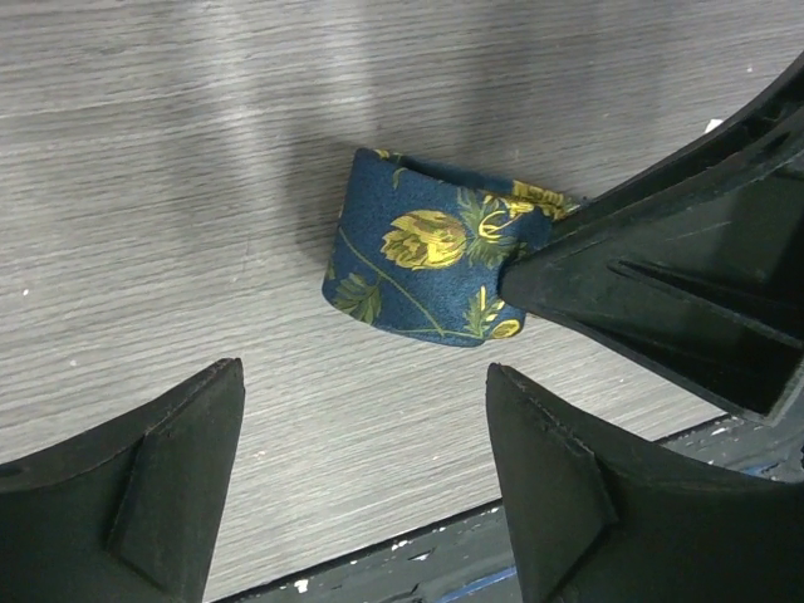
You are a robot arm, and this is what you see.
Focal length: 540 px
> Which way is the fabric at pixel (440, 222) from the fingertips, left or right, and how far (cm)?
The arm's lateral step to align the jaws with the fabric at pixel (440, 222) is 2.3 centimeters right.
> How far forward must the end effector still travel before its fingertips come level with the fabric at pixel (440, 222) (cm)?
Depth-wise, along the approach, the fabric at pixel (440, 222) lies in front of the fingers by 4.1 centimeters.
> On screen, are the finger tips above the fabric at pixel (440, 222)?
No.
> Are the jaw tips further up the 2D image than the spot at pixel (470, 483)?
Yes.
